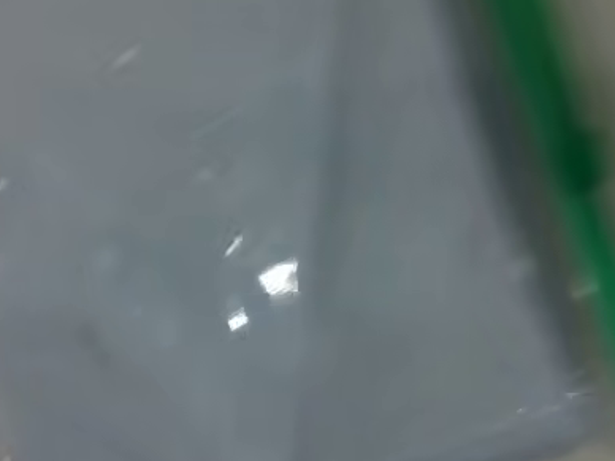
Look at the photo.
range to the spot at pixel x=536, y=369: 238 mm
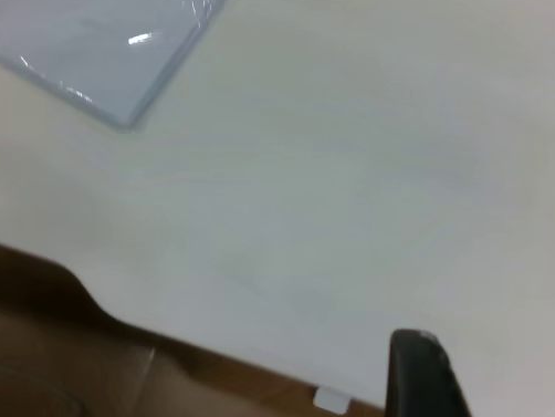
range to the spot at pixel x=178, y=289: 473 mm
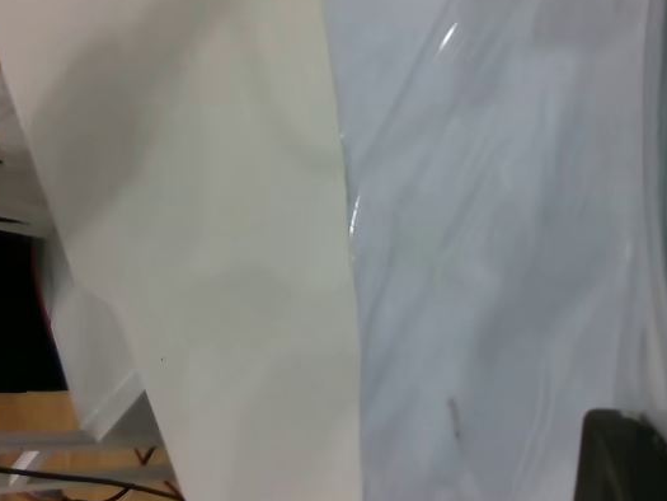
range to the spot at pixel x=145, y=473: 1000 mm
